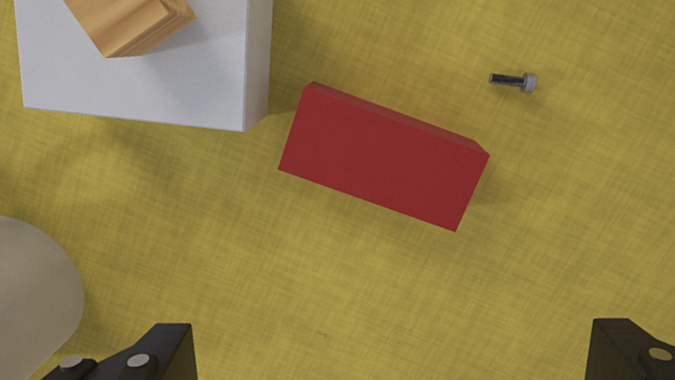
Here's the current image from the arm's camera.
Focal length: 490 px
- Vertical direction from the gripper's centerline to the bolt @ (523, 82) in wrist view: Up
- Vertical direction from the gripper's centerline to the block @ (382, 156) in wrist view: Up
- Vertical direction from the gripper's centerline to the cube @ (126, 13) in wrist view: Up
